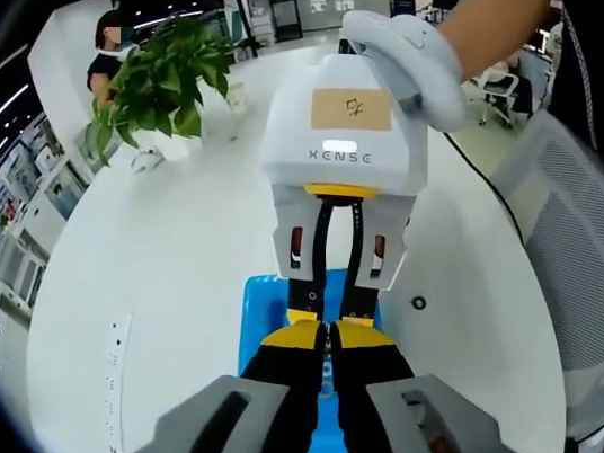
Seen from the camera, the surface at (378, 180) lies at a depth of 3in.
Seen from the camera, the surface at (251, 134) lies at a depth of 20in.
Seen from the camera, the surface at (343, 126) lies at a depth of 3in.
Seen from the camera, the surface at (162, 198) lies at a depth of 17in.
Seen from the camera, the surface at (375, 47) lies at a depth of 3in.
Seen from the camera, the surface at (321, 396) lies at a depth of 7in.
